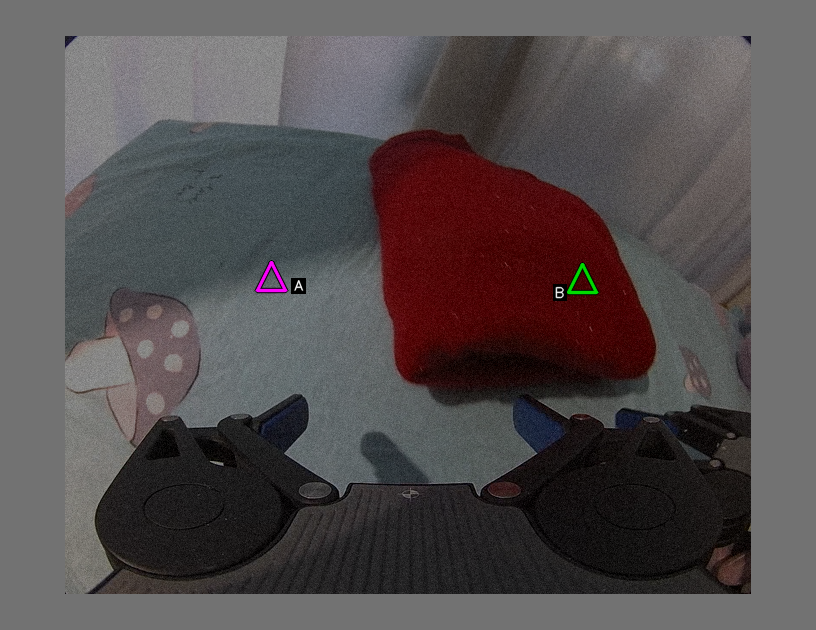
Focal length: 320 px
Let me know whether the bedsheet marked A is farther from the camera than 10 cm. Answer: yep
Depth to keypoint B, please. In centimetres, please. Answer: about 20.2 cm
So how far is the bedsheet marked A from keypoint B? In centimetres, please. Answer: about 23.9 cm
